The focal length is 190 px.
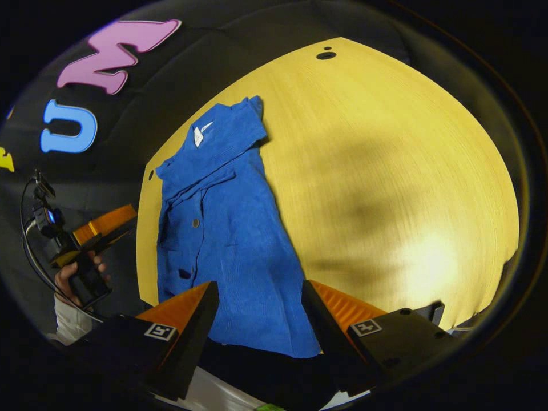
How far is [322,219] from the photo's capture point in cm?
23.1

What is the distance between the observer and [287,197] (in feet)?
0.881

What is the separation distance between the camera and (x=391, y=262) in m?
0.167

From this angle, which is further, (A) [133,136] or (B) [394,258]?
(A) [133,136]

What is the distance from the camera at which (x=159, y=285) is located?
39.3cm

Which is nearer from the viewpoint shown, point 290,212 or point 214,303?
point 214,303

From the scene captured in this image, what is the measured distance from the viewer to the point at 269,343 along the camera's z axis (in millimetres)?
205

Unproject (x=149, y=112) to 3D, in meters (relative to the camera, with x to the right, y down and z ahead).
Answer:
(-0.427, -0.389, 0.462)

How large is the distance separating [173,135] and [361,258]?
79.8 centimetres

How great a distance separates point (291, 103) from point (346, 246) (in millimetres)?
306

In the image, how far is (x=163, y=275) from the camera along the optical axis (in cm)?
39.5

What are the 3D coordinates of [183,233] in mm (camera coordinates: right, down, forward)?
(-211, 74, 388)

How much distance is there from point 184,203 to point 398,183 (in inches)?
17.42

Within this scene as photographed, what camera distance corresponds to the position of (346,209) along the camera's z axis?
0.705ft

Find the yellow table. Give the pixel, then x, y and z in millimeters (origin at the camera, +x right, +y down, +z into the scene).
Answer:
(385, 171), at (140, -48, 194)

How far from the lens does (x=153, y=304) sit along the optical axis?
479mm

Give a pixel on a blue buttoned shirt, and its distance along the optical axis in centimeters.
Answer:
(225, 240), 30.8 centimeters

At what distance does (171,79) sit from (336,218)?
1.994 feet

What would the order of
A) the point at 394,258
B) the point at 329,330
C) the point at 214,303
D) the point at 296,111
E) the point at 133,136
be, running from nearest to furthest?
the point at 329,330 < the point at 214,303 < the point at 394,258 < the point at 296,111 < the point at 133,136
